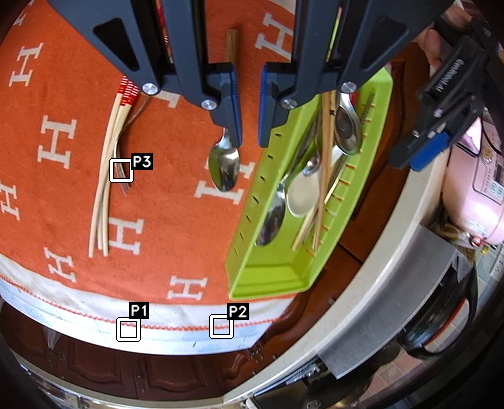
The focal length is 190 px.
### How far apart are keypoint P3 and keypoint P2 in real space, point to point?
11.5 inches.

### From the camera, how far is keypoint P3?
5.4 inches.

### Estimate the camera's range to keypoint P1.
8.2 inches.

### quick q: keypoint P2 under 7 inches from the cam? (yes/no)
No.

